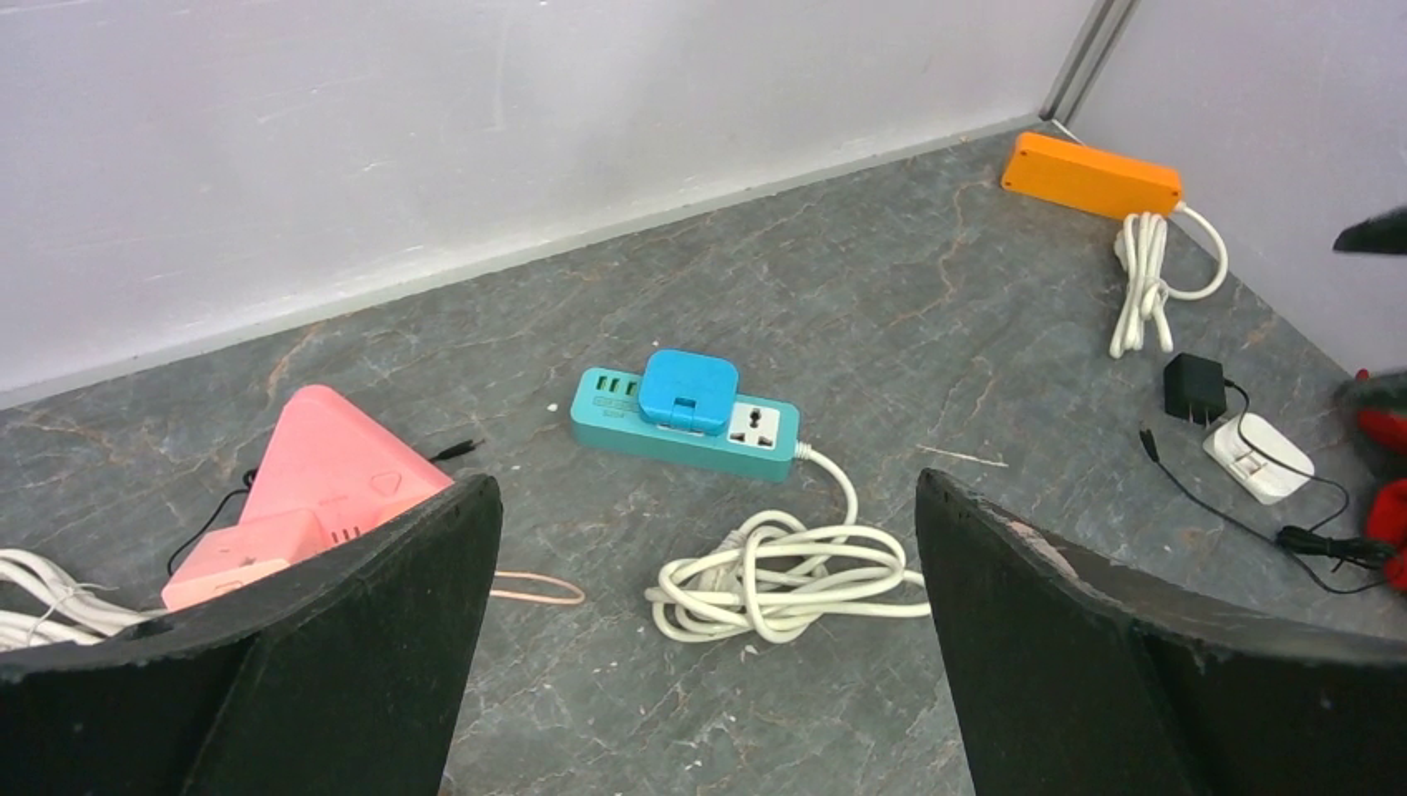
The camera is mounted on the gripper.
To widen the gap between the teal socket strip at pixel (x=749, y=451) and the black plug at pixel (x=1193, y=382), which way in the picture should the teal socket strip at pixel (x=749, y=451) be slid, left or right?
a. left b. right
=> a.
If the black plug were nudged slightly to the right from the camera's view, would the black plug and the blue adapter at pixel (x=671, y=415) end up closer together or further apart?
a. further apart b. closer together
=> a.
Swinging the camera right or left: which one points it more away from the white adapter at pixel (x=1258, y=473)?
a. right b. left
=> b.
If the orange socket strip at pixel (x=1062, y=173) stays put and the blue adapter at pixel (x=671, y=415) is nudged so they touch, which way is the blue adapter at pixel (x=671, y=415) nudged, left or right, as the camera sees it?
a. right b. left
=> a.
A box must be placed so both the white adapter at pixel (x=1258, y=473) and the teal socket strip at pixel (x=749, y=451) are to its left in the image. Which one should it sit just beside, the teal socket strip at pixel (x=749, y=451) or the white adapter at pixel (x=1258, y=473)?
a. the teal socket strip b. the white adapter
=> b.
